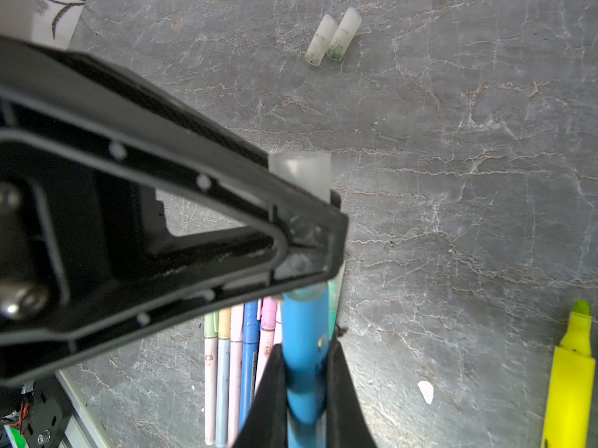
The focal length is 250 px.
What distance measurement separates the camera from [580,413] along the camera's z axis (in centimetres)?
12.6

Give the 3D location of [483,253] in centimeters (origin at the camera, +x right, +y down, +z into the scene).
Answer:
(11.8, 1.8, 16.0)

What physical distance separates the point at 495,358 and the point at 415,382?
0.163 ft

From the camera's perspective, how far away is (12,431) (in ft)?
1.092

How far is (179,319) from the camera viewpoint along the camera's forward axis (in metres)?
0.062

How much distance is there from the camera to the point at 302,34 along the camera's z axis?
0.788 ft

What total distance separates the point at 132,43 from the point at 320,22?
30.6 cm

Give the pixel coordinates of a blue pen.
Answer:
(304, 329)

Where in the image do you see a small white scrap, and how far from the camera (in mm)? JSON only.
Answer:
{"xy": [426, 389], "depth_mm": 165}

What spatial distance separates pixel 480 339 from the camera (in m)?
0.156

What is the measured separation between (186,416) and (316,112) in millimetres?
288

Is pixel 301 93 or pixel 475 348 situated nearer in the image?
pixel 475 348

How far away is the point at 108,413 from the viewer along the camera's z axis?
289 millimetres

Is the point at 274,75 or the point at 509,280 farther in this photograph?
the point at 274,75

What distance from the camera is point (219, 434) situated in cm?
21.7

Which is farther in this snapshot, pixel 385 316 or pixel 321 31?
pixel 321 31

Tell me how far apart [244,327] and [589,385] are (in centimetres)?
21.0

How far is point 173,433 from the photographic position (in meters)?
0.248

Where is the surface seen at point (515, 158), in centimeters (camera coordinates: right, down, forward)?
(13.9, -4.0, 15.9)
